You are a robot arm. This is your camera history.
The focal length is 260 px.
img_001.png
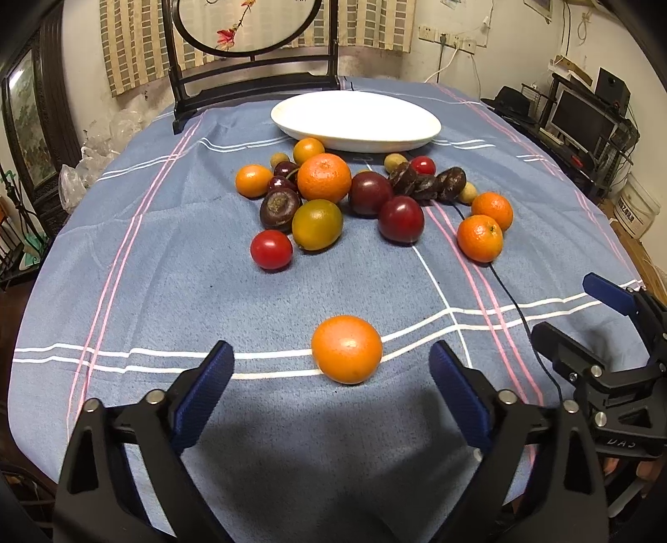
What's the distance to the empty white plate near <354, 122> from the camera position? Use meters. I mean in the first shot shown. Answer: 0.363 m
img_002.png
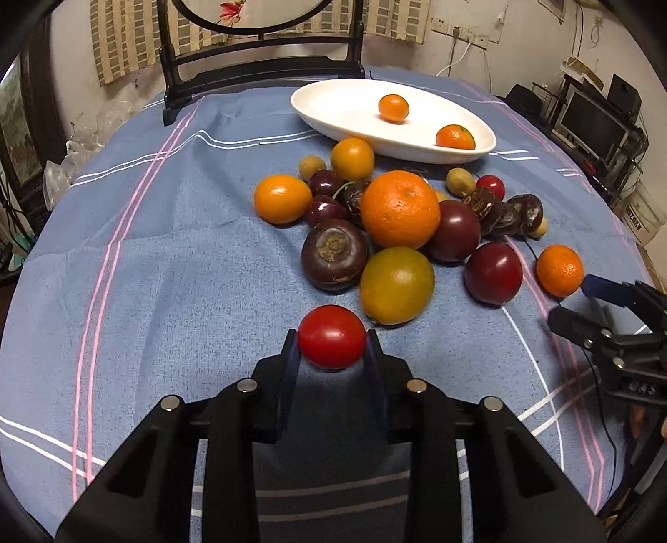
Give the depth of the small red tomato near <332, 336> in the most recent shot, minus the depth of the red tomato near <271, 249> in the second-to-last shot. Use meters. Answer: -0.070 m
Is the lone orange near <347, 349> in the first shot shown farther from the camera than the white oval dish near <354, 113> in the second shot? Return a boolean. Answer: False
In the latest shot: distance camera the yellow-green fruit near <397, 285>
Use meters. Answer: 0.115 m
